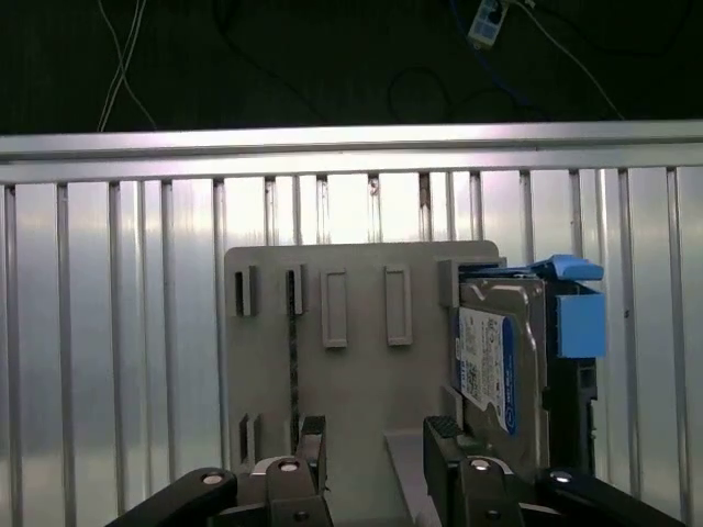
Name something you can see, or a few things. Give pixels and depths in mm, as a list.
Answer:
- blue rail (581, 323): 179 mm
- glossy label (483, 368): 253 mm
- grey stand (363, 363): 325 mm
- disk (511, 374): 214 mm

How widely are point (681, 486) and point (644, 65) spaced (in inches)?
49.49

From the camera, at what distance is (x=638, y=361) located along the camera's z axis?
34.0 centimetres

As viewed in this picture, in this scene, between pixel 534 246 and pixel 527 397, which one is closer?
pixel 527 397

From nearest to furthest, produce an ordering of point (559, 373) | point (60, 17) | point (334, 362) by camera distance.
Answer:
1. point (559, 373)
2. point (334, 362)
3. point (60, 17)

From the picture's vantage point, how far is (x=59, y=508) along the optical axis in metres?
0.326

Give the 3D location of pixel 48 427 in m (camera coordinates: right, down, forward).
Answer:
(-0.227, 0.121, 0.326)

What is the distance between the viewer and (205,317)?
0.332 metres

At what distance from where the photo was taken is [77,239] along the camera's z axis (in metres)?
0.329

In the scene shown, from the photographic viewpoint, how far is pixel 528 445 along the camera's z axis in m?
0.197

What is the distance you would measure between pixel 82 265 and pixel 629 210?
1.403 feet

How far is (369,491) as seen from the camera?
0.325 meters

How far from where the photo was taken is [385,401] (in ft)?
1.068

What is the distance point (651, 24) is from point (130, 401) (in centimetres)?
153.7

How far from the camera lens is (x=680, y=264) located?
0.343 metres

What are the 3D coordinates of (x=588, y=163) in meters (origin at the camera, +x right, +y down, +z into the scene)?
(0.189, -0.083, 0.342)

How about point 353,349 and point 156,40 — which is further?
point 156,40

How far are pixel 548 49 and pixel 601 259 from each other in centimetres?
108.5
